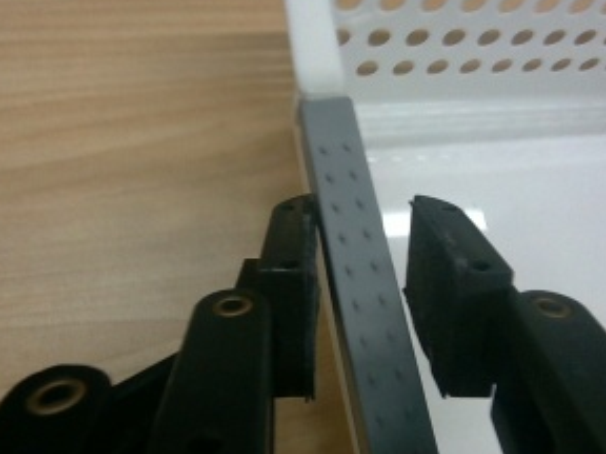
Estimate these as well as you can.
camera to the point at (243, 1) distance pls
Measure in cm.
22.2
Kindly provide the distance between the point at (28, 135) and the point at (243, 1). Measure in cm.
11.6
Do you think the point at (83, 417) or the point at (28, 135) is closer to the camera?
point at (83, 417)
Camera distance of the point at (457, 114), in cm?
20.5
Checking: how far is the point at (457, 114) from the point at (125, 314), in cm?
16.1
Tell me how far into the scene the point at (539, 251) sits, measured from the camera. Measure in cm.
18.7
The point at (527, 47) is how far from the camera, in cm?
18.8
